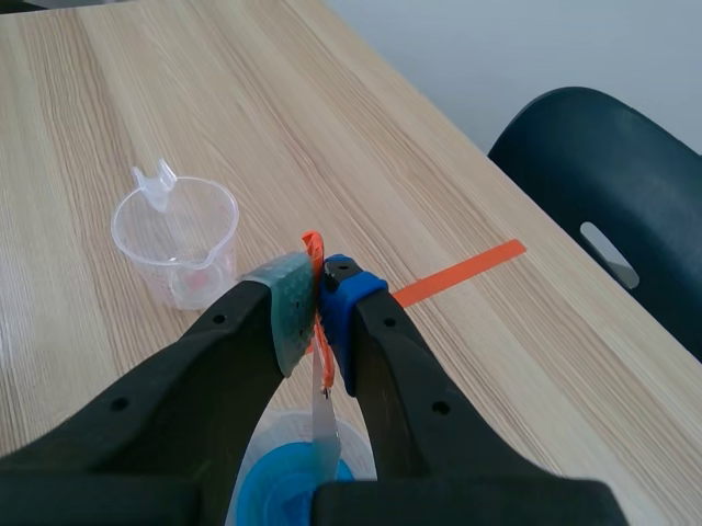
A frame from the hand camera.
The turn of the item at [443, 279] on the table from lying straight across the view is 29°.
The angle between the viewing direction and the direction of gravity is 37°.
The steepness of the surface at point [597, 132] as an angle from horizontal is 45°.
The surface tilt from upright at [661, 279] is 7°.
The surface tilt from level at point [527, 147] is 65°.
